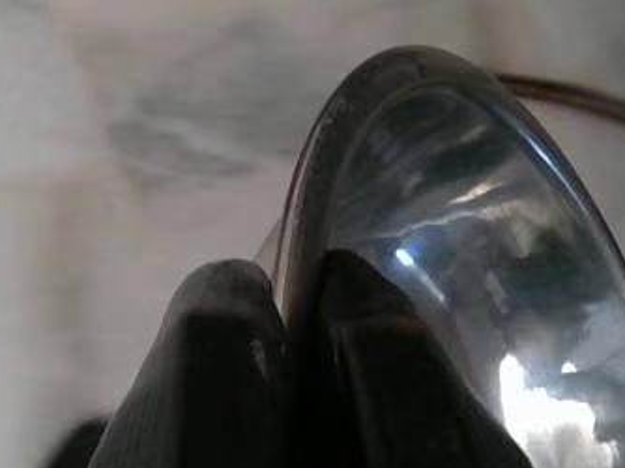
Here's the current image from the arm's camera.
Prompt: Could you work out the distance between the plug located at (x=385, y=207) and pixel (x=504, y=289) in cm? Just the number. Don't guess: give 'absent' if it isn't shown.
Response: absent

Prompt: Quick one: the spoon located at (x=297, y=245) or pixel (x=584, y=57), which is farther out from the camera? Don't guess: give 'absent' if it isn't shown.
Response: absent

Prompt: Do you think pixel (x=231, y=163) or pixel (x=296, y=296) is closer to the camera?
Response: pixel (x=296, y=296)

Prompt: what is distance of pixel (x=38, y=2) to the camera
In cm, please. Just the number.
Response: 66.9

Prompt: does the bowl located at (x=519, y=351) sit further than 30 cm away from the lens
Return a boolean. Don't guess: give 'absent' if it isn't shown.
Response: false

